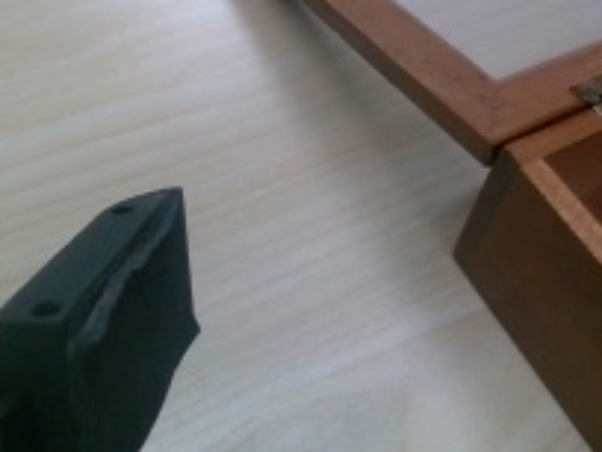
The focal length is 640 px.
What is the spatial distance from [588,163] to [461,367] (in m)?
0.064

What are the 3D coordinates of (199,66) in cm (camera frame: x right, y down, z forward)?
(-3.5, -5.6, 22.5)

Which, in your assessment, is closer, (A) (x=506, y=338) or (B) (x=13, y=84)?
(A) (x=506, y=338)

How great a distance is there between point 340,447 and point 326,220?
66 millimetres

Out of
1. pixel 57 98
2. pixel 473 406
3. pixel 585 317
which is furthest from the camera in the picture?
pixel 57 98

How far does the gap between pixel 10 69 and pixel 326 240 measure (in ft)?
0.403

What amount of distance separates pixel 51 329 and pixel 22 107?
0.167 meters

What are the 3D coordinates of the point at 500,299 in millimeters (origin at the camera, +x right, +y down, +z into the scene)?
(55, 20, 174)

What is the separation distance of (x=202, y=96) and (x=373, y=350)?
0.104 m

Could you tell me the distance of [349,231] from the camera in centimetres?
19.2

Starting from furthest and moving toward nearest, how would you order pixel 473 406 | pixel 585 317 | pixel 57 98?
pixel 57 98 → pixel 473 406 → pixel 585 317

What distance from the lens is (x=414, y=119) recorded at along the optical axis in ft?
0.714

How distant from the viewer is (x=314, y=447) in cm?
15.9

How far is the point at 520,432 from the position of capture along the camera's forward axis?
16.3 cm

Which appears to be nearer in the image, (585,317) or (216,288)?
(585,317)

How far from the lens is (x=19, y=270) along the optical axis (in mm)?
181

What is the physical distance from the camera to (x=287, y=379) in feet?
0.552

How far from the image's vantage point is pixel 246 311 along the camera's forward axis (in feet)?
0.582

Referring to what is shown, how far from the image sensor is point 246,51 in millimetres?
231

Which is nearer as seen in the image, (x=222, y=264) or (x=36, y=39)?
(x=222, y=264)

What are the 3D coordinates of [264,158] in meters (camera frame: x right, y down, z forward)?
(-0.011, -0.022, 0.205)

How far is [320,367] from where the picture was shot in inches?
6.69

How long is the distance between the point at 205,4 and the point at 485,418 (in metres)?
0.176
